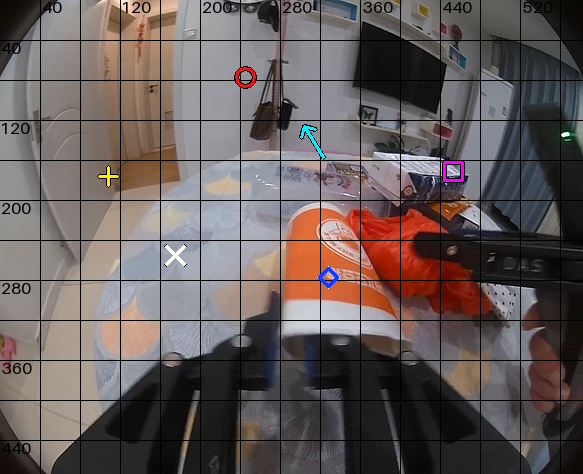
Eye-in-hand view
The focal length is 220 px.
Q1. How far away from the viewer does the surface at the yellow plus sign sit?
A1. 150.8 centimetres

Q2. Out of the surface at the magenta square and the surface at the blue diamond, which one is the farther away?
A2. the surface at the magenta square

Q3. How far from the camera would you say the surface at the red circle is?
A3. 123.8 centimetres

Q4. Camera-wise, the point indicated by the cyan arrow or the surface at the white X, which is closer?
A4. the surface at the white X

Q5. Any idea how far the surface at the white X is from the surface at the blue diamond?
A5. 14.9 centimetres

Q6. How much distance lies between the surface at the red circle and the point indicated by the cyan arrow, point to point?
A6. 60.2 centimetres

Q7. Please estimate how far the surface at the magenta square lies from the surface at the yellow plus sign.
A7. 236.3 centimetres

